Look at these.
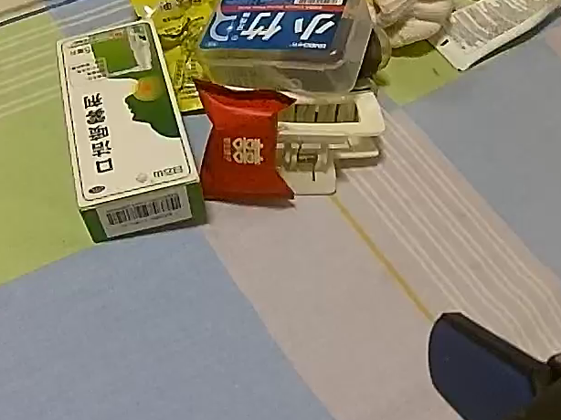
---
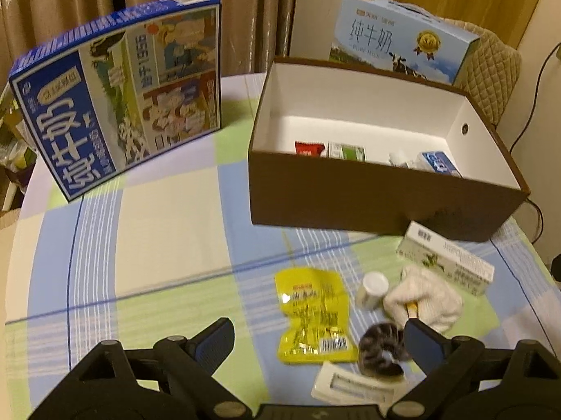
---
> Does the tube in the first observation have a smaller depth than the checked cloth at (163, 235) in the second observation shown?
no
